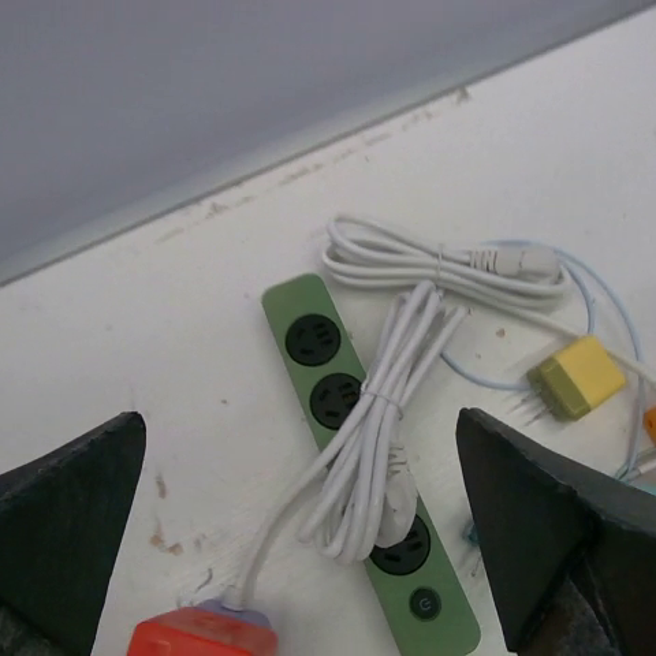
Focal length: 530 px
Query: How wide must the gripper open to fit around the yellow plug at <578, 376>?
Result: 0.049m
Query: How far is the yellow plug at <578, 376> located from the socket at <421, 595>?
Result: 0.162m
